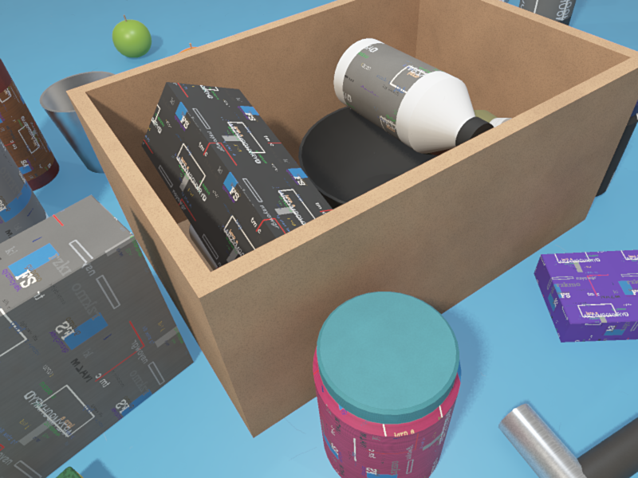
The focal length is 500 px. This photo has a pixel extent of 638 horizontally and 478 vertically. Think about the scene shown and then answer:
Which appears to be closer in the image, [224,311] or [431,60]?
[224,311]

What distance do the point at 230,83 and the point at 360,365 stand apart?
0.31 meters

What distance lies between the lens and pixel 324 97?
0.55 metres

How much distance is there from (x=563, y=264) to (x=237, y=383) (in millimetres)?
293

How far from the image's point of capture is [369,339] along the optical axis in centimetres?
28.1

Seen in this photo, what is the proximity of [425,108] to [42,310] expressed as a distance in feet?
1.02

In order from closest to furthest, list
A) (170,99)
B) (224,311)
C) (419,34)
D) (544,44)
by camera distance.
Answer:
(224,311), (170,99), (544,44), (419,34)

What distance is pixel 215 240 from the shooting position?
371 mm

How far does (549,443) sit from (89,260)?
0.31 m

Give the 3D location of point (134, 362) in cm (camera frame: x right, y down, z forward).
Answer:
(-13.5, 9.0, 36.7)

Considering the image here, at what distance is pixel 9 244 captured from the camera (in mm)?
310

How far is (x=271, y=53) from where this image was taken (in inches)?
18.85

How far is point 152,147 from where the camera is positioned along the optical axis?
1.348ft

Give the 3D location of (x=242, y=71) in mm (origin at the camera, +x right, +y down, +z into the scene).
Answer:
(-71, -157, 472)

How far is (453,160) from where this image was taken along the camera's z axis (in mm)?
312

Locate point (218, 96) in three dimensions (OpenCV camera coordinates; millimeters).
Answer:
(-82, -116, 410)

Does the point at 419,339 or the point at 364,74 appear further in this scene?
the point at 364,74

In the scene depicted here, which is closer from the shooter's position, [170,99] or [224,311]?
[224,311]

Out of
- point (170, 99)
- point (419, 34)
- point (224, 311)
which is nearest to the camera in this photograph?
point (224, 311)

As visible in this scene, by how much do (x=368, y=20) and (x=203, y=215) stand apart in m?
0.29

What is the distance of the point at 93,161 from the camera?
594 millimetres

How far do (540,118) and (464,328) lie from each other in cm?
18.1

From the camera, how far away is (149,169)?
477mm
